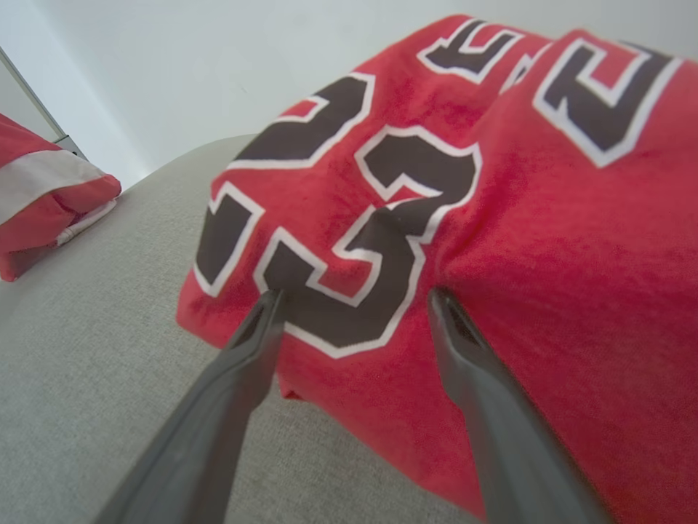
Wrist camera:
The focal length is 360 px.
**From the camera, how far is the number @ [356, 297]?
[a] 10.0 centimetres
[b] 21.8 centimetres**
[a] 10.0 centimetres

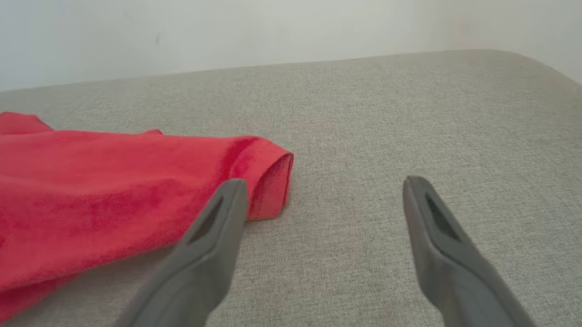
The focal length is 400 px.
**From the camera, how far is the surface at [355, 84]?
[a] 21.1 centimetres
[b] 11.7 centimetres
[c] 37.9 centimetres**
[c] 37.9 centimetres

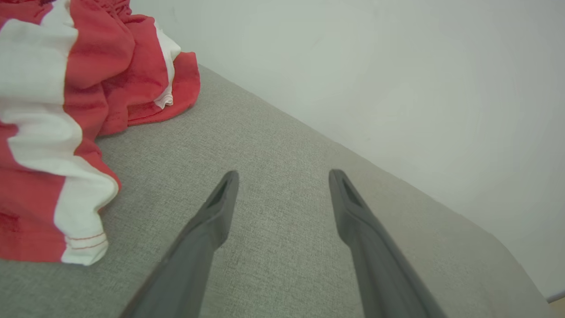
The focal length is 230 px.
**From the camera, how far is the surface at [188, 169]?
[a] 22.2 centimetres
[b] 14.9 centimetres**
[a] 22.2 centimetres

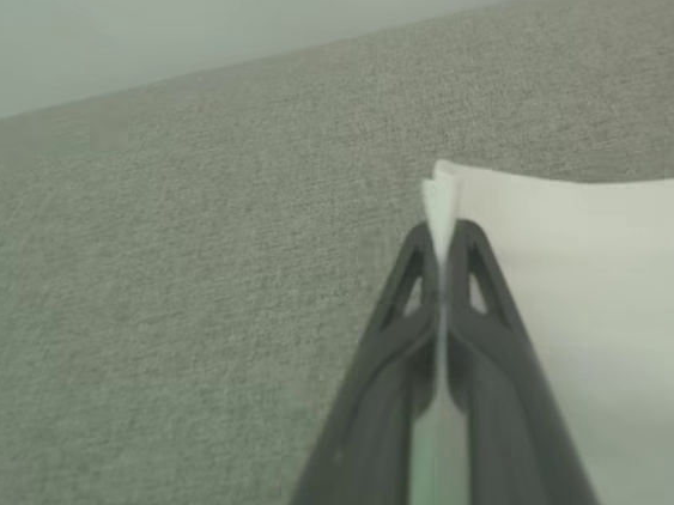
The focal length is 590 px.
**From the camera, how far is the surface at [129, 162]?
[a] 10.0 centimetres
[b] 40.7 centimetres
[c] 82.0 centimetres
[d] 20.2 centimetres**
[d] 20.2 centimetres

